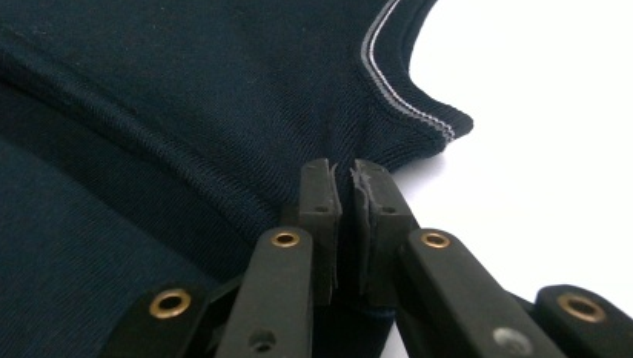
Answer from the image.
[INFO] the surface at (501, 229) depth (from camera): 15 cm
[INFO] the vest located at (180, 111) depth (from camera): 17 cm
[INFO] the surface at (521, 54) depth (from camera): 22 cm
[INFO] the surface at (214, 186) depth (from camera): 14 cm
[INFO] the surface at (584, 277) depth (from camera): 13 cm
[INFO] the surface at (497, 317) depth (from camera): 5 cm
